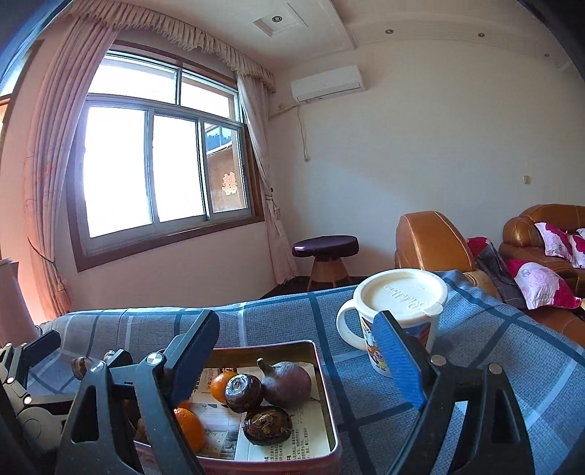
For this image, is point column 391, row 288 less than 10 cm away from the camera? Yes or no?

No.

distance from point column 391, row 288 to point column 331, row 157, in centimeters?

227.2 cm.

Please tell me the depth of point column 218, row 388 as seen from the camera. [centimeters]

18.9 cm.

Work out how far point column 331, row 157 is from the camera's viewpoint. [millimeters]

2225 mm.

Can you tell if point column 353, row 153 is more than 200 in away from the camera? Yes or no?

No.

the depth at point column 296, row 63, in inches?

80.9 in.

